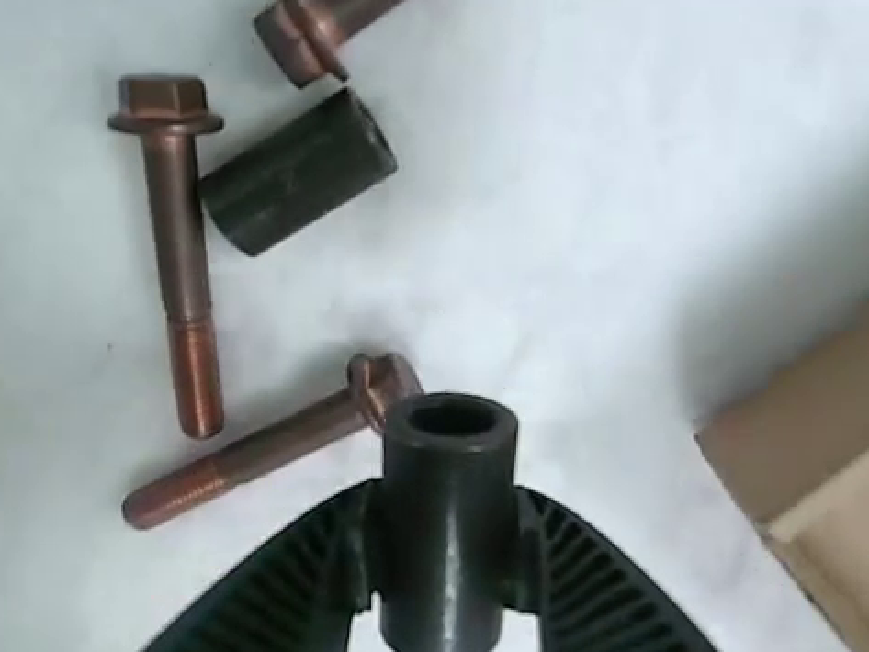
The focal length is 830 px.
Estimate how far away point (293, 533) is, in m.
0.12
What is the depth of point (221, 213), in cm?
14.8
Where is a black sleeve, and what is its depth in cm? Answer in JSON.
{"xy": [449, 537], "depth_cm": 11.6}
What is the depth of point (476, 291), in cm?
16.9
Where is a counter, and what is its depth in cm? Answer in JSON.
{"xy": [684, 169], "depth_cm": 16.1}
